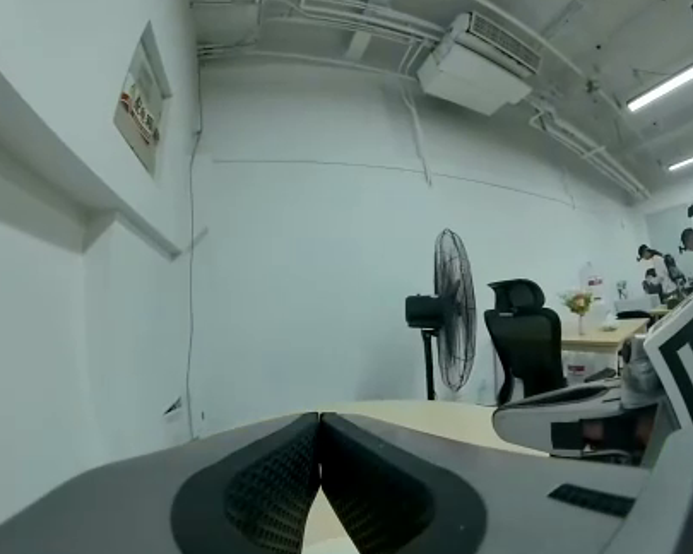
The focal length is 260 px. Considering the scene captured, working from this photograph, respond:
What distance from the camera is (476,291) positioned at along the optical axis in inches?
82.23

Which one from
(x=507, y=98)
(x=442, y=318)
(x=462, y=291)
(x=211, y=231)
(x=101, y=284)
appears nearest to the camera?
(x=101, y=284)

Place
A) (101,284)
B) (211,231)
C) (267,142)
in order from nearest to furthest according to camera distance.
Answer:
(101,284) < (211,231) < (267,142)

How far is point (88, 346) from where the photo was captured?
0.57 meters

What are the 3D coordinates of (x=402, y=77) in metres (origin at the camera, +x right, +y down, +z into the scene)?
(0.555, -1.824, 2.050)

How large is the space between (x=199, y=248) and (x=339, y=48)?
207.1 centimetres

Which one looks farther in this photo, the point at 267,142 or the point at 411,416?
the point at 267,142

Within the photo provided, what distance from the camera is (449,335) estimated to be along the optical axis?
112.3 centimetres

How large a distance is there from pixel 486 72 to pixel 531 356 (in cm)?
218.7

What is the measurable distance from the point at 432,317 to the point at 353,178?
115.1cm

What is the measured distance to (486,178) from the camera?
2.33 m

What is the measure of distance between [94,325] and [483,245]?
8.519ft

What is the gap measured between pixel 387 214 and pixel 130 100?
1.65 metres

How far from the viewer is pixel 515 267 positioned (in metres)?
2.31

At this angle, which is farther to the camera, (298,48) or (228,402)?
(298,48)

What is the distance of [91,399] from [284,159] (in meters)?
1.70

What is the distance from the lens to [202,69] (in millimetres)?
1507

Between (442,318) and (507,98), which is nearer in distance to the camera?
(442,318)

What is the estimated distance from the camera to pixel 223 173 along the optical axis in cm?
151.8

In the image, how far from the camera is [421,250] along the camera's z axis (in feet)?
6.38

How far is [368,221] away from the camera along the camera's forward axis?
5.980 feet

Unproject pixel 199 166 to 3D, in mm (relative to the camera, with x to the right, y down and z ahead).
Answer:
(-937, -732, 1448)

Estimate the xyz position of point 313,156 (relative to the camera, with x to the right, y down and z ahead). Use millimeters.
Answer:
(-219, -867, 1751)
